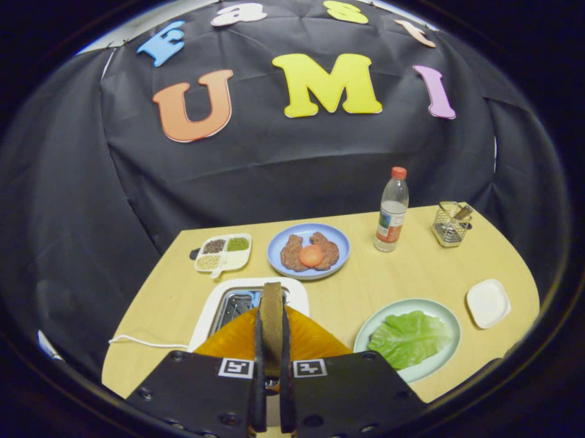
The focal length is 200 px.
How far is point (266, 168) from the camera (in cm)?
69.1
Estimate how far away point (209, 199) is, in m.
0.748
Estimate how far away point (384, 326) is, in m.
0.249
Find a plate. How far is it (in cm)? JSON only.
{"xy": [304, 230], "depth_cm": 56.6}
